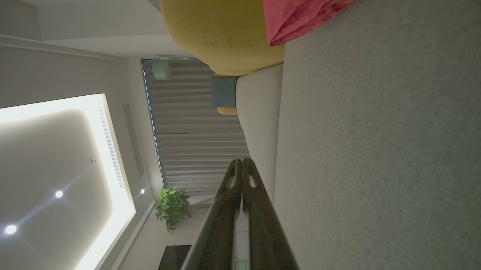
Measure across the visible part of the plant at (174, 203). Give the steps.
True span ≈ 74.0 cm
Endpoints: (157, 219), (185, 195)
Span in pixels = √((185 - 157)² + (219 - 195)²) = 37 px
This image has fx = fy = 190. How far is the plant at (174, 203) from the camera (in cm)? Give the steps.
Depth = focal length × true span / span in pixels = 190 × 74.0 / 37 = 380.0 cm
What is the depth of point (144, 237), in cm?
332.5
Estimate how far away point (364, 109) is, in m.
0.15
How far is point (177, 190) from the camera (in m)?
3.81
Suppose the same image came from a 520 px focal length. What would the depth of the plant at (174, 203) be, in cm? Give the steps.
Depth = focal length × true span / span in pixels = 520 × 74.0 / 37 = 1040.0 cm
